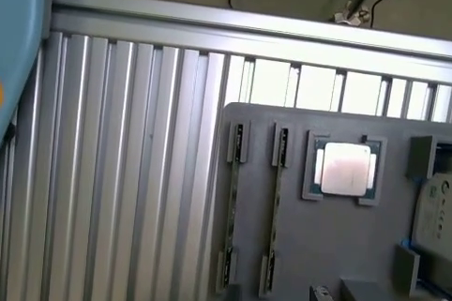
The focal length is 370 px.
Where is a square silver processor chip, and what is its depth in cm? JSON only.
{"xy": [346, 161], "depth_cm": 30.0}
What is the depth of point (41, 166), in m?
0.329
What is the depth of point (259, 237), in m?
0.322
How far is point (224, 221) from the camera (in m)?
0.325
